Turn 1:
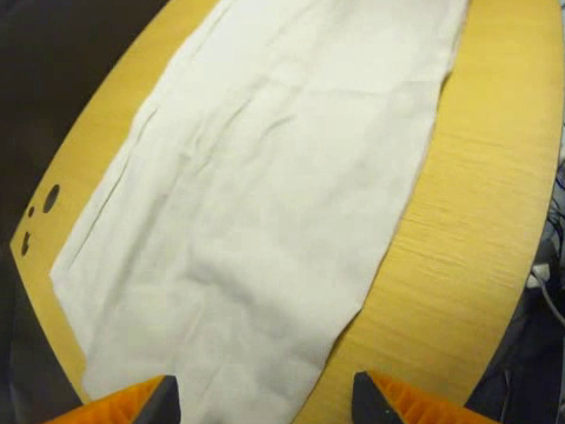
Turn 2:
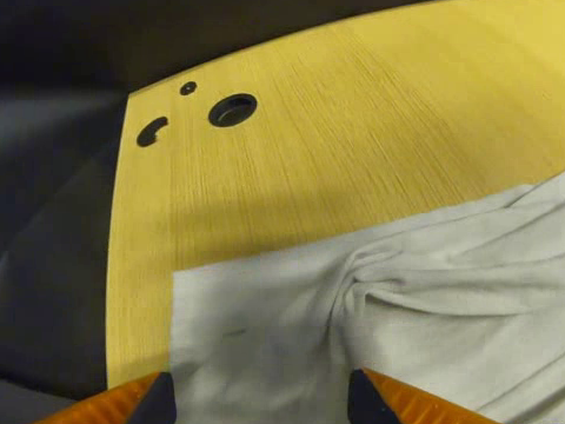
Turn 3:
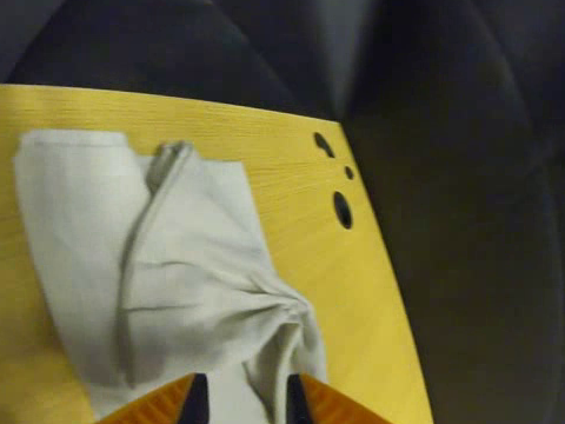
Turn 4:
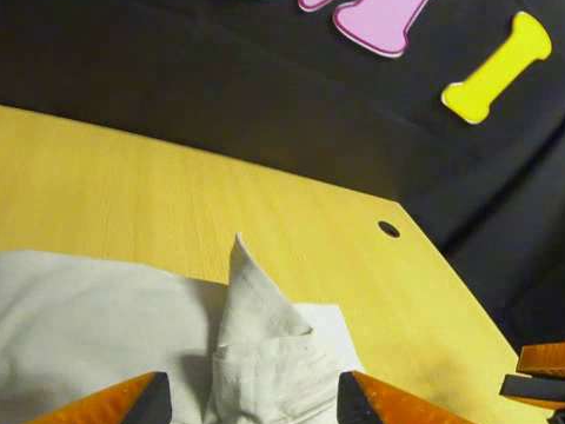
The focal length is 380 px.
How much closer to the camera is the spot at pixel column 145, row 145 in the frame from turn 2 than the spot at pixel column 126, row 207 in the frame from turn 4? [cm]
9 cm
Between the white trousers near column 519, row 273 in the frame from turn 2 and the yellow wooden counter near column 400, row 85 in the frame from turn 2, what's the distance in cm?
23 cm
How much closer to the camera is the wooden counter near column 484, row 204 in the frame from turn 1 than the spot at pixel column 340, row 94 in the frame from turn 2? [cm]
17 cm
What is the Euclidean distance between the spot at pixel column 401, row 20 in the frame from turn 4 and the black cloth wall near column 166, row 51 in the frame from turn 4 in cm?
32 cm
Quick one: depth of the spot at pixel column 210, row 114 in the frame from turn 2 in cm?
38 cm
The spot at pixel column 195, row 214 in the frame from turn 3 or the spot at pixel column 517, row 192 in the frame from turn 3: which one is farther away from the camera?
the spot at pixel column 517, row 192 in the frame from turn 3
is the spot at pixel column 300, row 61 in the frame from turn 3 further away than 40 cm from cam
yes
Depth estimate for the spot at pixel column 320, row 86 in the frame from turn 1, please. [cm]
27 cm
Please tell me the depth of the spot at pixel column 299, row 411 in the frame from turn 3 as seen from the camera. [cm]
11 cm
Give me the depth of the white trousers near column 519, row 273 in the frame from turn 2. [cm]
18 cm
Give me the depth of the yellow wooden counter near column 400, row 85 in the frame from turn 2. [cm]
33 cm
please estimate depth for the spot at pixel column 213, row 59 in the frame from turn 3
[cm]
53 cm
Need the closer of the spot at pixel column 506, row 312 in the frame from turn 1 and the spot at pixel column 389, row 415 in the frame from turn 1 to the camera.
the spot at pixel column 389, row 415 in the frame from turn 1
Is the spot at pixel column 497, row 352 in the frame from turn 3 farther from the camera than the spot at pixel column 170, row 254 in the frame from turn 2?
yes
